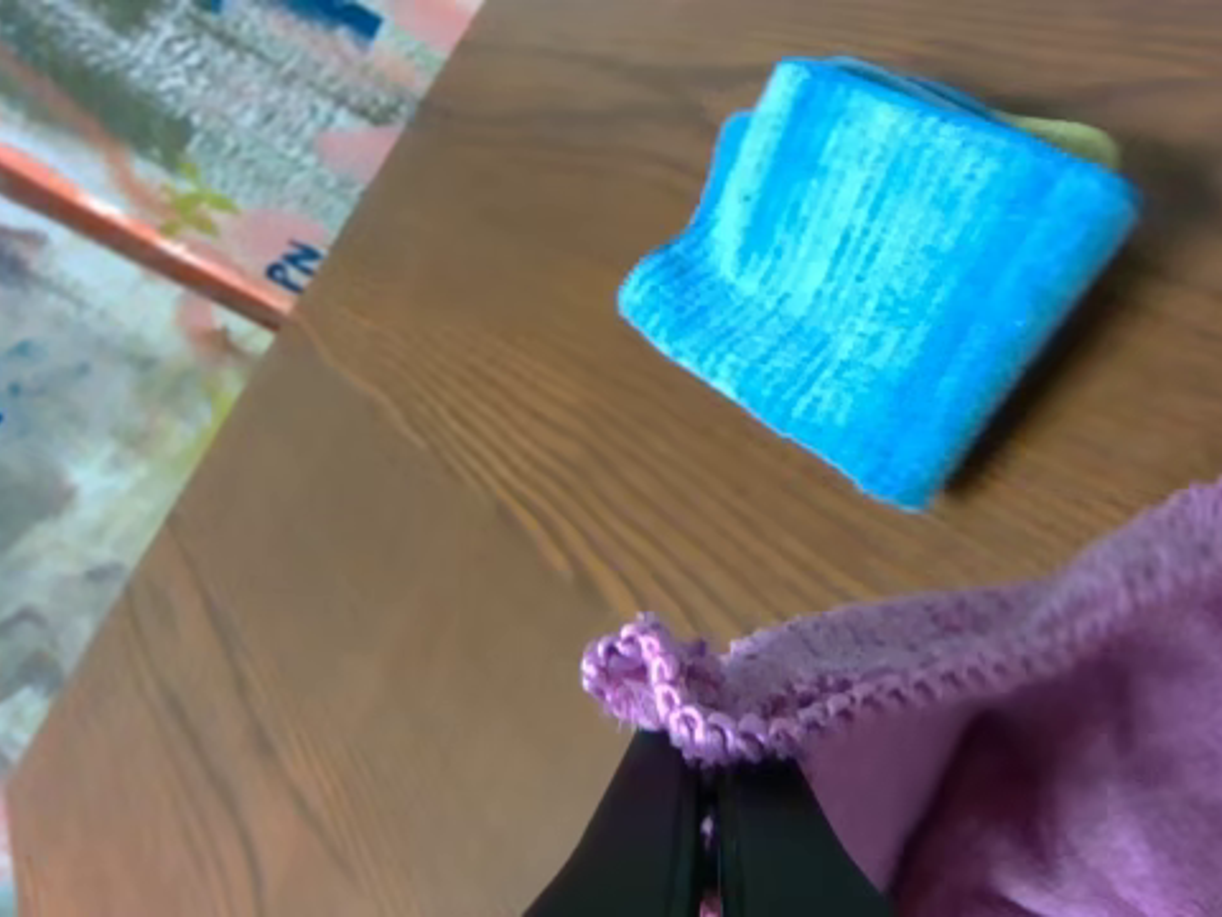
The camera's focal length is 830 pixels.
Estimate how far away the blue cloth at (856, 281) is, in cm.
26.7
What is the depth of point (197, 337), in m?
0.866
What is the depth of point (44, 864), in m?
0.589
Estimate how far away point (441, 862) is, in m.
0.367
